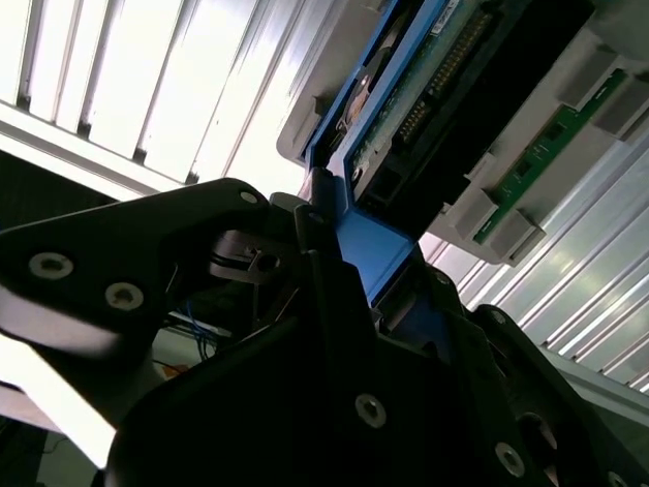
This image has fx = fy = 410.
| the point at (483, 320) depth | 0.118m. |
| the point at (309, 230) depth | 0.108m. |
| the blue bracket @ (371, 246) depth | 0.128m. |
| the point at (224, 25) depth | 0.250m. |
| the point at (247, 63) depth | 0.262m. |
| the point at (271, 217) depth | 0.115m. |
